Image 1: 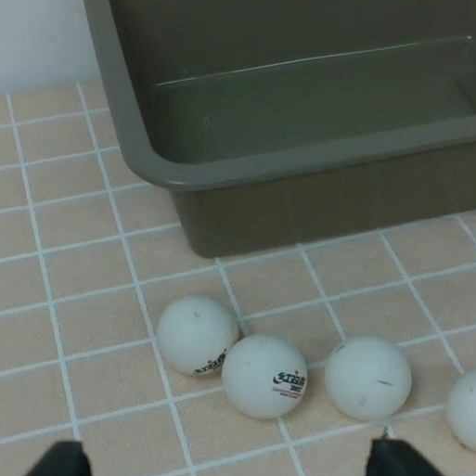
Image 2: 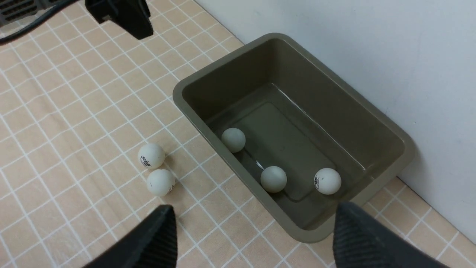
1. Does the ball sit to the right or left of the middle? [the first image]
right
